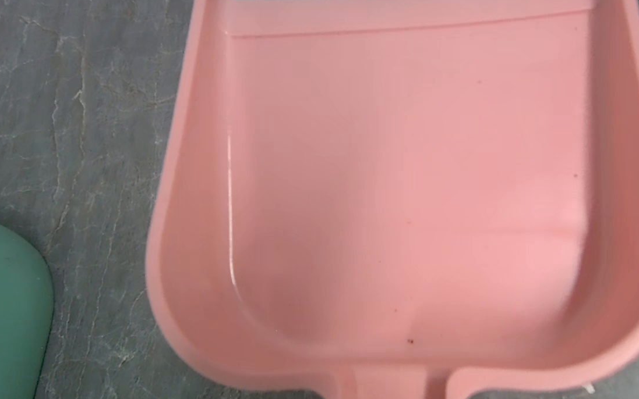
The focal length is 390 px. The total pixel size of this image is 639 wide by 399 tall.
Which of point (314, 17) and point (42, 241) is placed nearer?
point (314, 17)

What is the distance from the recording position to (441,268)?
0.391ft

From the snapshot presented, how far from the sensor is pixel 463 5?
0.14 meters

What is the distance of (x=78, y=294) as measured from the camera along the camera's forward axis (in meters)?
0.24

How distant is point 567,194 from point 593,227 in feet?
0.04

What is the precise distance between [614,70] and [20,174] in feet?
1.06

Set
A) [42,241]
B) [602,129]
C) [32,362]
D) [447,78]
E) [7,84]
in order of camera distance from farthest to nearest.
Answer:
[7,84] > [42,241] > [32,362] > [447,78] > [602,129]

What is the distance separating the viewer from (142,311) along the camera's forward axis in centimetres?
22.3

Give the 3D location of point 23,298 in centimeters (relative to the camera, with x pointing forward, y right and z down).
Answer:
(23.5, -14.9, 4.9)

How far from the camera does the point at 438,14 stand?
138 millimetres

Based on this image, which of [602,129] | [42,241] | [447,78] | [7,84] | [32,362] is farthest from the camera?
[7,84]

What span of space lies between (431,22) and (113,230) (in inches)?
7.79

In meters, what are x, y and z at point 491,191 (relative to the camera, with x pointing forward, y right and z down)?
(0.120, 0.056, -0.002)

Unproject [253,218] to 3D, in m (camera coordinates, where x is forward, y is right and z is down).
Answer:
(0.142, -0.021, 0.007)

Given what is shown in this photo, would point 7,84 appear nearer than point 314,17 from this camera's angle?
No

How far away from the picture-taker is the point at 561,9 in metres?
0.12

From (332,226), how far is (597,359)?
85 millimetres

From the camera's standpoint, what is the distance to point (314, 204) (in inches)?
5.41

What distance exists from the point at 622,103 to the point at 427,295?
80 mm

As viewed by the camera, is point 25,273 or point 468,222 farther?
point 25,273

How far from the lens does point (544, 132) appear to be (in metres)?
0.12

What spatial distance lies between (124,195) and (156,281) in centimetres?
14.9

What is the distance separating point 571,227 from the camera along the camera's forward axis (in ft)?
0.35
